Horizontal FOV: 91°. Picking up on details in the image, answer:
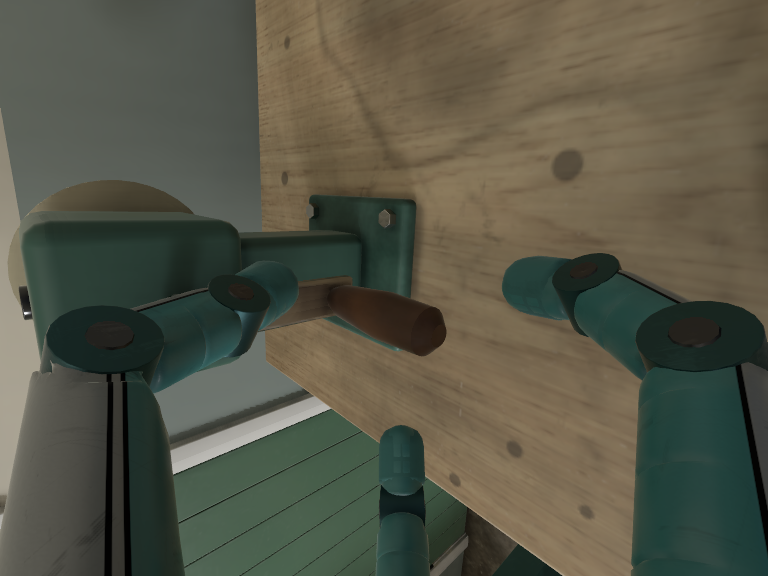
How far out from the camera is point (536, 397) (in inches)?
8.35

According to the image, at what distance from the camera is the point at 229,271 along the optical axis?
19.4 cm

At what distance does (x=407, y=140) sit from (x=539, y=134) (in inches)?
3.67

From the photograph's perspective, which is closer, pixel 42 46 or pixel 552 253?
pixel 552 253

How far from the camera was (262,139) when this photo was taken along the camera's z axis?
40.4 centimetres

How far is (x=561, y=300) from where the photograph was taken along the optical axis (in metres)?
0.10

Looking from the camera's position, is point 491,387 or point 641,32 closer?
point 641,32

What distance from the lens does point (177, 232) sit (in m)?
0.17

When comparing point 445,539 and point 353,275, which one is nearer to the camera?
point 353,275

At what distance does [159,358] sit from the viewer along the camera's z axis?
7.5cm

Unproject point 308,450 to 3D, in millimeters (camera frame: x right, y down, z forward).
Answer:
(-165, 354, 820)

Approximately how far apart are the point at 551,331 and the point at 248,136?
56.5cm

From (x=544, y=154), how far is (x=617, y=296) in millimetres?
131

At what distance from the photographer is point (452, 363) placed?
0.831 feet

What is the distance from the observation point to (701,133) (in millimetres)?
148

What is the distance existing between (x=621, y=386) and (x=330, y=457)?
808 millimetres

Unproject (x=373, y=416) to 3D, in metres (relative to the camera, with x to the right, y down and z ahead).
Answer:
(-0.009, 0.111, 0.324)

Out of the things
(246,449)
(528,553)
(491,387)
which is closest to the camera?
(491,387)

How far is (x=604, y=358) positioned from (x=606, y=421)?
0.03 metres

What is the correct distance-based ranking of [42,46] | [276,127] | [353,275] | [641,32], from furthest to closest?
[42,46] > [276,127] > [353,275] > [641,32]

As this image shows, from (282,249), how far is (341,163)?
11.4 centimetres

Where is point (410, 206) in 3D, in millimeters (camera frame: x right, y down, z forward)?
(18, -54, 250)

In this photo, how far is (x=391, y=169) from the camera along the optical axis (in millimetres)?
271
